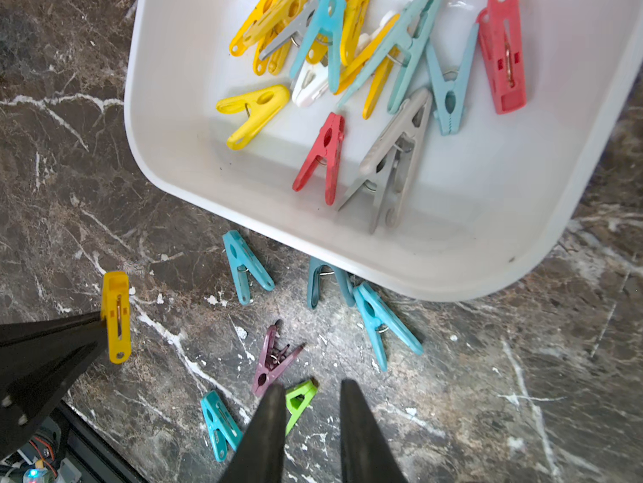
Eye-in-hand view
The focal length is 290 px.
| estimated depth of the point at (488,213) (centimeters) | 17.2 |
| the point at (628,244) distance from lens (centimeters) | 15.8 |
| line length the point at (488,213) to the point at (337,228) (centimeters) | 9.1 |
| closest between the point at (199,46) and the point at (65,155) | point at (199,46) |
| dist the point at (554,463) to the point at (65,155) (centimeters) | 48.4 |
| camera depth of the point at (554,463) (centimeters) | 18.0 |
